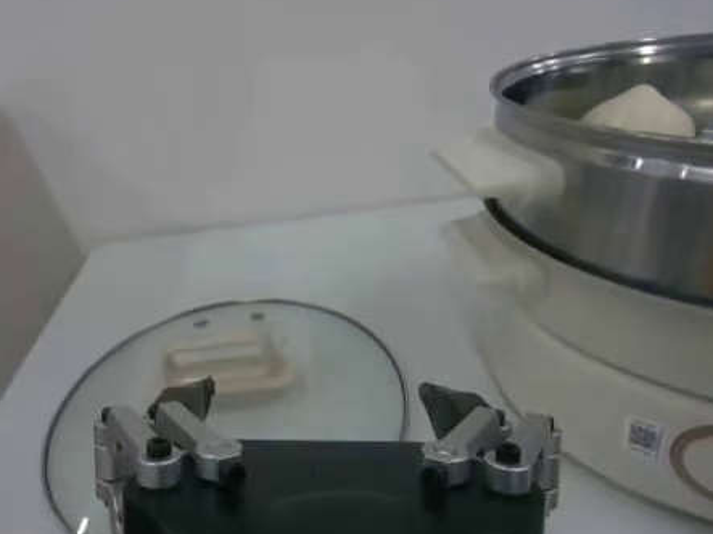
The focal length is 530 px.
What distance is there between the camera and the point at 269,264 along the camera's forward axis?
0.605 meters

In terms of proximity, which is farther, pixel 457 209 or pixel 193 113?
pixel 457 209

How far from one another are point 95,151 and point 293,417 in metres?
0.443

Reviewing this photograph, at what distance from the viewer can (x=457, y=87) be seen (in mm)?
656

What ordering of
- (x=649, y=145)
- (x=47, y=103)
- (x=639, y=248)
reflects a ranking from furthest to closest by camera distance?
(x=47, y=103), (x=639, y=248), (x=649, y=145)

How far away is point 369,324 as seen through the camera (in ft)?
1.652

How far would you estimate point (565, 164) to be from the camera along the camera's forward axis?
274mm

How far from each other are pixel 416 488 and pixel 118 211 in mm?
638

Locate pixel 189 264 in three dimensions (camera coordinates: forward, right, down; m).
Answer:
(0.616, -0.201, -0.003)

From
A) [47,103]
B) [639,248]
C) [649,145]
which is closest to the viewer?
[649,145]

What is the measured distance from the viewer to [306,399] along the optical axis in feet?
1.382

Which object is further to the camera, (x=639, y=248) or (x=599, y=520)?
(x=599, y=520)

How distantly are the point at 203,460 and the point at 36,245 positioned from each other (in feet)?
2.213

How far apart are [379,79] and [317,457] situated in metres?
0.558

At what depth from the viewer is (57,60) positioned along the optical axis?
0.573 meters

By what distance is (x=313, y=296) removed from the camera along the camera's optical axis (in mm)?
545

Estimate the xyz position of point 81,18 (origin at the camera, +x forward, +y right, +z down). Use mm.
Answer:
(556, -308, -279)

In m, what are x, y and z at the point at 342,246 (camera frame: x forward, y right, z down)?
(0.631, -0.019, -0.024)

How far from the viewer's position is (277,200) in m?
0.697

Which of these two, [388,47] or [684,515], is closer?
[684,515]

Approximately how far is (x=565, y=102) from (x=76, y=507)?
0.459 m

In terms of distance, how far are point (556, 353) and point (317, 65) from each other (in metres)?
0.439

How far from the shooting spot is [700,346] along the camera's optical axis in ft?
0.871
